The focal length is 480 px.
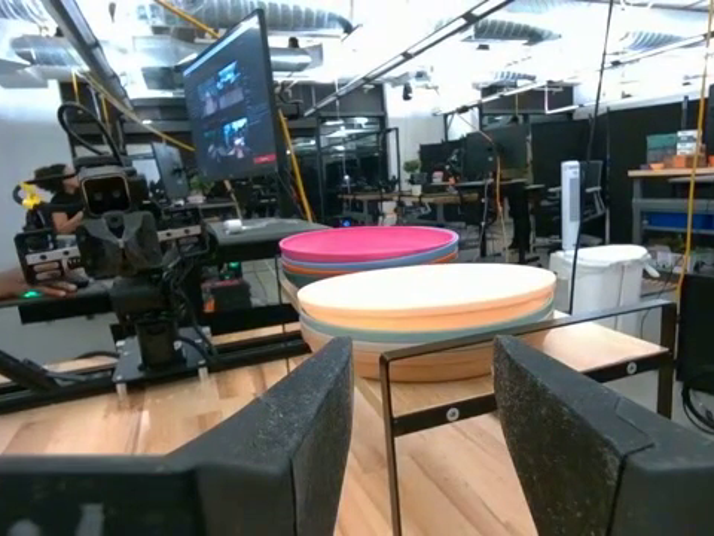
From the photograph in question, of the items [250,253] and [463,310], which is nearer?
[463,310]

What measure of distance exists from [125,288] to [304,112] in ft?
16.236

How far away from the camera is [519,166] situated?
4.257 metres

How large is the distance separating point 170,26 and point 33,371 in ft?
16.451

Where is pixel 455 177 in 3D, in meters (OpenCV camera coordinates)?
(1.042, -0.942, 5.002)

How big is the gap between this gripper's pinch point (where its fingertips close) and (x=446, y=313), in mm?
171

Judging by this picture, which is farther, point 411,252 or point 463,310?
point 411,252

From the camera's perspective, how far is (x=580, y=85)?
17.083 feet

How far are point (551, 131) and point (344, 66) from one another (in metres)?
2.348

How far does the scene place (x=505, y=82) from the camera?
5.339 metres

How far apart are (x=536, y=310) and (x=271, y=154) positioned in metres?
0.982

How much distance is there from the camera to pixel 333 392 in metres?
0.082

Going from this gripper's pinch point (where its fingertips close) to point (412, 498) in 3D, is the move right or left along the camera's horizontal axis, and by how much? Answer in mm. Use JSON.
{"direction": "right", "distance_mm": 32}

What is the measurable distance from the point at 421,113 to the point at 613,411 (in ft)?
18.676

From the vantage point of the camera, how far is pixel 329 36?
495.3 cm

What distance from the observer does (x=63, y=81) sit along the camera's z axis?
5.156 meters

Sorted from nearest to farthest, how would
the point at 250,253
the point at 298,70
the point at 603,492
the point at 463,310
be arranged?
the point at 603,492 → the point at 463,310 → the point at 250,253 → the point at 298,70

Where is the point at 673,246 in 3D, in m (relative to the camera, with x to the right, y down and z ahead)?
(2.677, -0.183, 3.902)

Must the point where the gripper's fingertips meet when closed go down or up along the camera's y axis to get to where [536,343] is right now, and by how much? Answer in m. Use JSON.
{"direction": "down", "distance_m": 0.030}

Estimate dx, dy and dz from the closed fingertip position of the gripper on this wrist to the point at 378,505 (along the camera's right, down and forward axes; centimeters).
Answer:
(0.2, 18.2, 29.6)

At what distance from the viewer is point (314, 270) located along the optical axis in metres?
0.485

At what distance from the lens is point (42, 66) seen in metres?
4.843

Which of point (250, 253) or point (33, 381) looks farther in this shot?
point (250, 253)

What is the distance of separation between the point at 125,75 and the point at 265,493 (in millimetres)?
5865

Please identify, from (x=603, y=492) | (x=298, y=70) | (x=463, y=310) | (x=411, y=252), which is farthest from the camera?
(x=298, y=70)

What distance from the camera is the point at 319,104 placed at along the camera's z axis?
5366 millimetres

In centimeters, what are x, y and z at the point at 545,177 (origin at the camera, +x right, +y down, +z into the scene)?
(171.9, -82.1, 429.6)
